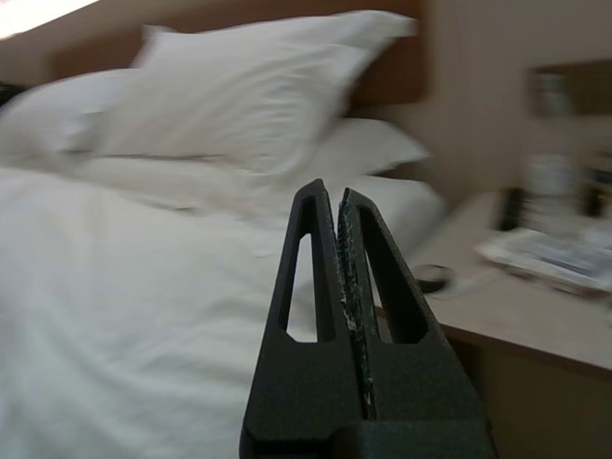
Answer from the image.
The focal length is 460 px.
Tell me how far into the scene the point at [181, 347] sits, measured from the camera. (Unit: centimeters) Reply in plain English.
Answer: It's about 43.6 cm away.
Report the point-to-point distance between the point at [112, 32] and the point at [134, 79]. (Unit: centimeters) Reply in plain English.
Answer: They're about 48.2 cm apart.
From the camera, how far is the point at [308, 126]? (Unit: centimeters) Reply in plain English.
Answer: About 83.3 cm from the camera.
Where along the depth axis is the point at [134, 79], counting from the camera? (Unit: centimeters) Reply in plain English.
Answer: I'd estimate 113.8 cm.
